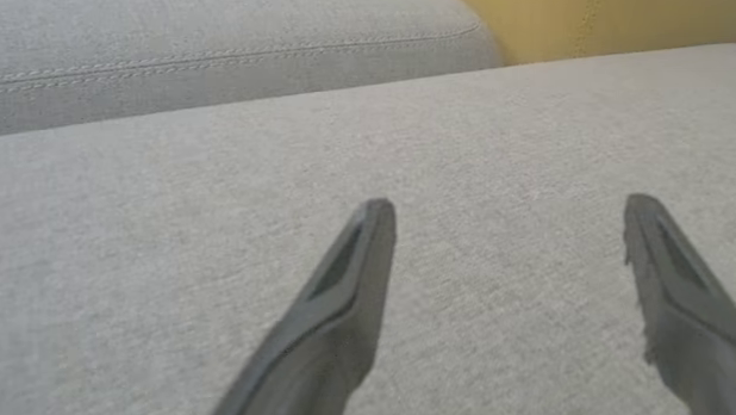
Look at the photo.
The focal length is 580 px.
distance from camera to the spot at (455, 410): 13.7 cm
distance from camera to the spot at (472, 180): 21.6 cm
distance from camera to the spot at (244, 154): 23.7 cm
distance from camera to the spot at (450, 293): 16.7 cm
